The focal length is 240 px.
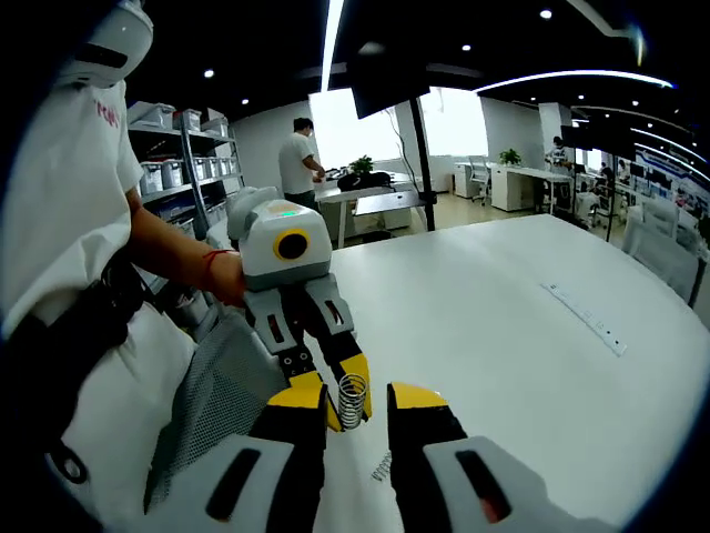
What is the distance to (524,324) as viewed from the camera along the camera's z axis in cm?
36.2

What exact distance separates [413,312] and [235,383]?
35.0 cm

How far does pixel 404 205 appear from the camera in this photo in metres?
0.896

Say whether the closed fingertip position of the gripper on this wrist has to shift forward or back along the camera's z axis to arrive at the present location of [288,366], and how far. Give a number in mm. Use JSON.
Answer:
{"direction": "forward", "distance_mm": 23}

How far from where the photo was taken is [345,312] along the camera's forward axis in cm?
19.1

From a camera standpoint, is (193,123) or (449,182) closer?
(193,123)

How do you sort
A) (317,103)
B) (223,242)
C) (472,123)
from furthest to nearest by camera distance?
(472,123)
(317,103)
(223,242)

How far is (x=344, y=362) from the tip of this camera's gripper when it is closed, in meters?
0.038

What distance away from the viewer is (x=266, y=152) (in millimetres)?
3905

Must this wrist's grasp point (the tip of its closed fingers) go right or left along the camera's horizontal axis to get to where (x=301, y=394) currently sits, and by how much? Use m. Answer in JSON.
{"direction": "left", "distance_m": 0.028}

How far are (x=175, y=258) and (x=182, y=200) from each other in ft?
6.925

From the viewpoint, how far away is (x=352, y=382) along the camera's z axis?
14.9cm

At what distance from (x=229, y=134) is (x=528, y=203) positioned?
499.8 cm

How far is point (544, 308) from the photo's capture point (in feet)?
1.256

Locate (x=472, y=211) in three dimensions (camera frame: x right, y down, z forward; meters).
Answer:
(1.846, -1.045, 3.420)

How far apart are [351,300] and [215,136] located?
2936 mm

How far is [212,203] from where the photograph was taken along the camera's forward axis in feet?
6.977

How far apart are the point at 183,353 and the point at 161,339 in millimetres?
51

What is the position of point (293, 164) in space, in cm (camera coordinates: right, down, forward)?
(-66.6, -112.2, 212.8)

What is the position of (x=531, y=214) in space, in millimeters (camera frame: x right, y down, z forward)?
(3030, -1062, 3194)

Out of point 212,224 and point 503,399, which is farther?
point 212,224

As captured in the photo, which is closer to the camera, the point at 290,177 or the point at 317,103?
the point at 290,177

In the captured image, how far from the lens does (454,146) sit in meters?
4.228

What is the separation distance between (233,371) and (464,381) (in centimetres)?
33.4

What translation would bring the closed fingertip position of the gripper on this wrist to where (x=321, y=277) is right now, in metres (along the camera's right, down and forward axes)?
(-0.038, -0.060, 0.082)

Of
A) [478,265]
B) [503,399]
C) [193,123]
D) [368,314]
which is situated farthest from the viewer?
[193,123]

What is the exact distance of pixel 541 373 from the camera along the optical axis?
0.866ft
